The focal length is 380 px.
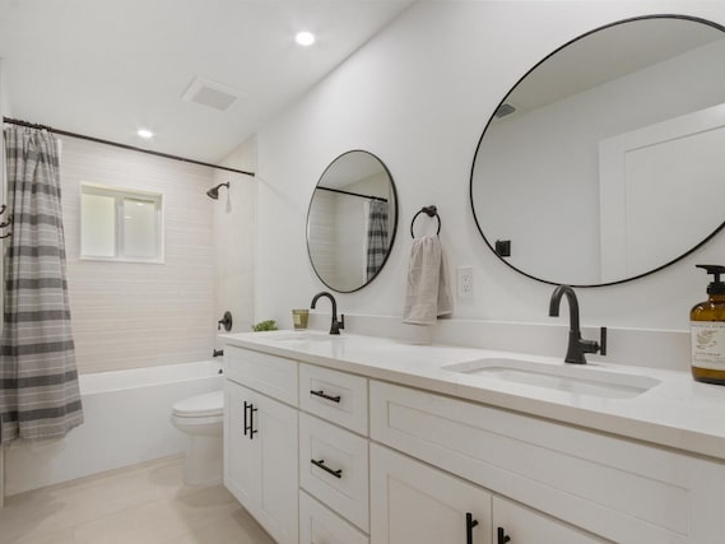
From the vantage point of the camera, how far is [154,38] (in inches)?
77.7

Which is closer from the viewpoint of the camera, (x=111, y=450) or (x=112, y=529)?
(x=112, y=529)

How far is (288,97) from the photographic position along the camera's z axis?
2596 millimetres

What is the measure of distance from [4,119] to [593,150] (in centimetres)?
295

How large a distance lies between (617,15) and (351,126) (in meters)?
1.29

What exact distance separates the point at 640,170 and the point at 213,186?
144 inches

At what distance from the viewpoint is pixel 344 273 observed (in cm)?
218

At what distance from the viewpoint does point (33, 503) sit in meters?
2.12

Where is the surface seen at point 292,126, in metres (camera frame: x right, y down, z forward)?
(-0.50, -1.02, 2.67)

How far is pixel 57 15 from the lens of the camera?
180 centimetres

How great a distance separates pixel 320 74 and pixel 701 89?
1888 millimetres

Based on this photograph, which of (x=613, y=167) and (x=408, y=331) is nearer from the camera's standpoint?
(x=613, y=167)

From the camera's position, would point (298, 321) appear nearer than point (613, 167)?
No

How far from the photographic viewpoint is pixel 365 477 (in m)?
1.14

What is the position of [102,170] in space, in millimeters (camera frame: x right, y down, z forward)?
(-2274, -889, 3254)

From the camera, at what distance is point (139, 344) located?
3347 millimetres

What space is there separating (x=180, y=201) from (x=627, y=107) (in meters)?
3.61

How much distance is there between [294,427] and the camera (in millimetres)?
1455

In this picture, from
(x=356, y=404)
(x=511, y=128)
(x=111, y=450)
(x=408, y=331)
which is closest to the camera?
(x=356, y=404)

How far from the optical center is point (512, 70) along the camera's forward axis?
4.73 feet

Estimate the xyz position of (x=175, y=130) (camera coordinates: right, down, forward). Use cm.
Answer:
(-154, -115, 307)

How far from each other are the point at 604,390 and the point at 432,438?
494 mm

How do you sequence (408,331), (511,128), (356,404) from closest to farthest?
(356,404)
(511,128)
(408,331)
